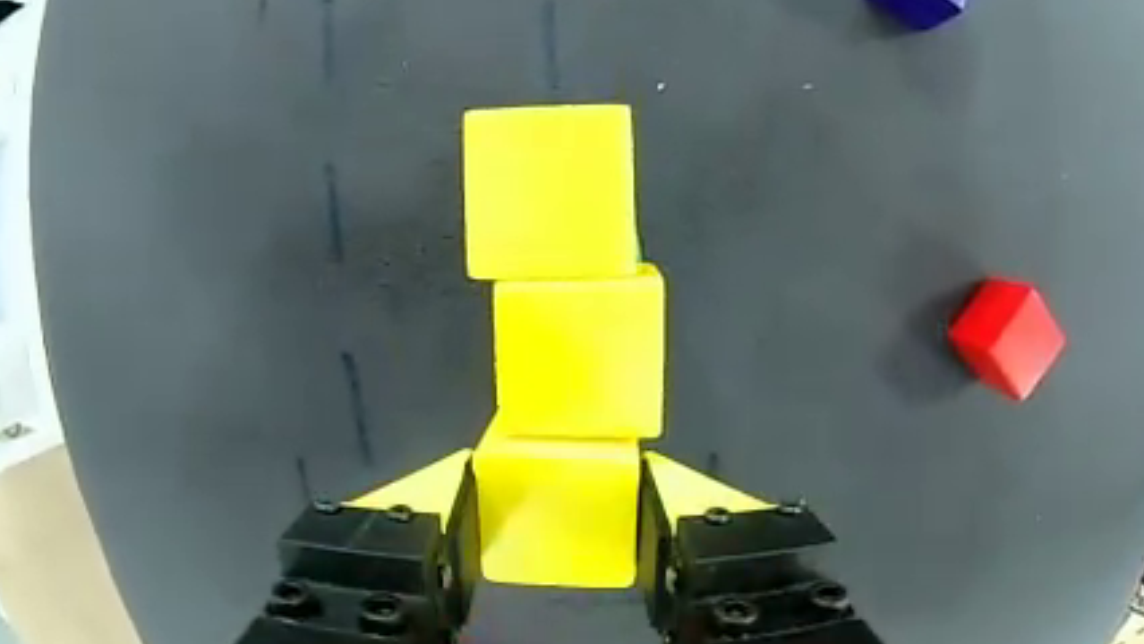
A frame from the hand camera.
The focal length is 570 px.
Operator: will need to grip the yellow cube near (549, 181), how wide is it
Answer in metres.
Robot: About 0.028 m.
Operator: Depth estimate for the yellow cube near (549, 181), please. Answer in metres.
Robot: Its depth is about 0.094 m.
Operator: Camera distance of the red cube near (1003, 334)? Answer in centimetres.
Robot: It's 14.3 cm away.
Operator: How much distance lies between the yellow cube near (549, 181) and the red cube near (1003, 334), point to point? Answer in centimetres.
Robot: approx 16.3 cm
